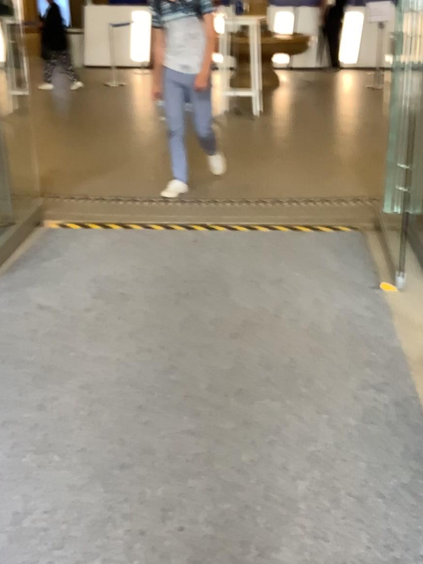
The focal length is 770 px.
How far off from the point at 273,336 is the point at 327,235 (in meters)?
1.55

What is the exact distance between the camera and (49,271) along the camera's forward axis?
4453 millimetres

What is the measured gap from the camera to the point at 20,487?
2.53 meters

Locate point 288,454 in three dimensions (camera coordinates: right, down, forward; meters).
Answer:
(0.26, 0.60, 2.65)

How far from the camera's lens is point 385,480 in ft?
8.17

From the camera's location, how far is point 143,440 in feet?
9.08

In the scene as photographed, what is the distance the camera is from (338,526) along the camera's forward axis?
7.49 ft

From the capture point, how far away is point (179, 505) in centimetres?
242

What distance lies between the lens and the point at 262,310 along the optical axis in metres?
3.85

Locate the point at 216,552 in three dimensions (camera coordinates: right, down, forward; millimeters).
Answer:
(13, 774, 2207)

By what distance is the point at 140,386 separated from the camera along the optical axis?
3.15 metres

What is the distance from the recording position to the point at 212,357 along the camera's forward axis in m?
3.38

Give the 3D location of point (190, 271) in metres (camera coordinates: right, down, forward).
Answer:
(-0.12, -0.06, 4.41)
